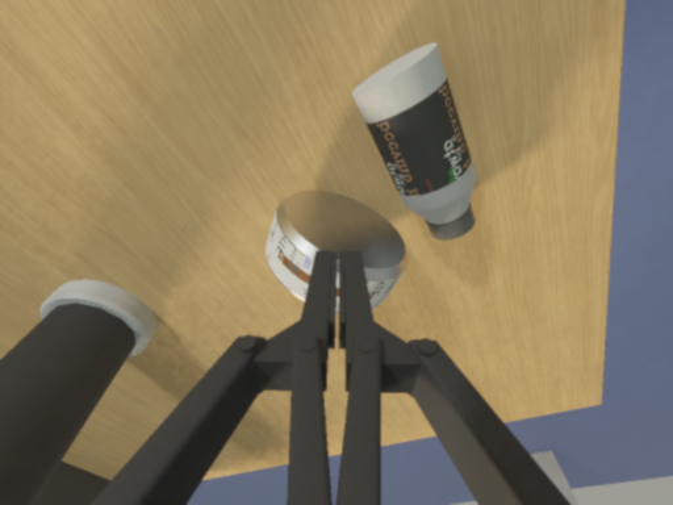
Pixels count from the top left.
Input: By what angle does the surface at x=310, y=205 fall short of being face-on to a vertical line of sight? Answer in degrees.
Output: 90
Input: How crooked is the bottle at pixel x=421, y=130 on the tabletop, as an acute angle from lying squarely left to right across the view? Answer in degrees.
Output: 61
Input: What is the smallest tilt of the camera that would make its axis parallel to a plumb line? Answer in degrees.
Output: 36
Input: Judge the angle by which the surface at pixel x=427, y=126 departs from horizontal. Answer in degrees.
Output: 10
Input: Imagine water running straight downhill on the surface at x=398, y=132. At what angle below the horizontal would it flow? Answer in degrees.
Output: 25
